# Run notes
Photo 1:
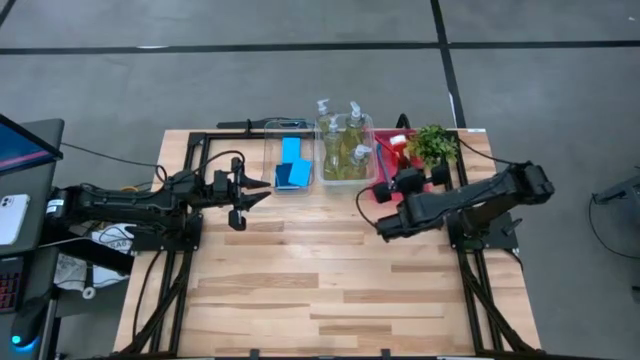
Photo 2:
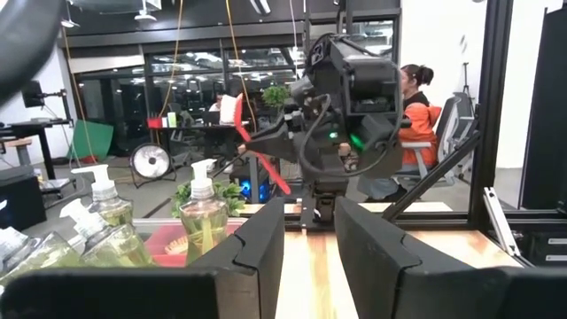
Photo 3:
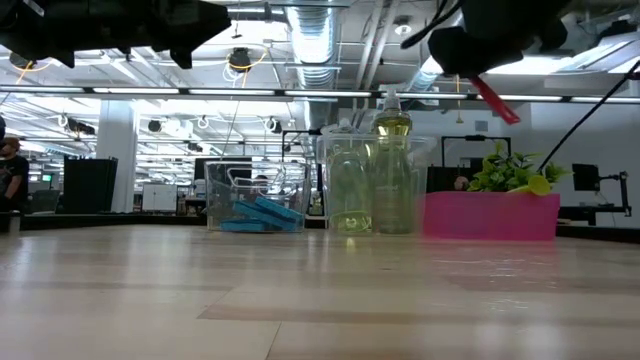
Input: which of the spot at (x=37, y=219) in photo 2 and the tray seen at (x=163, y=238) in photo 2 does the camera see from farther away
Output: the spot at (x=37, y=219) in photo 2
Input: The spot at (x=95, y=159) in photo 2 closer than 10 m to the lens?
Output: yes
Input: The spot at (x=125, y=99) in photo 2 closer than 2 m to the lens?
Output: no
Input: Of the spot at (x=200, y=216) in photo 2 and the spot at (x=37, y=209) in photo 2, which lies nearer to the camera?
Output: the spot at (x=200, y=216) in photo 2
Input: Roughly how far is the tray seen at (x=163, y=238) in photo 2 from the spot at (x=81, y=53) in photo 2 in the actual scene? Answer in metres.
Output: approx. 5.77 m
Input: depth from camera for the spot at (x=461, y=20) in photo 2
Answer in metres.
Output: approx. 3.61 m
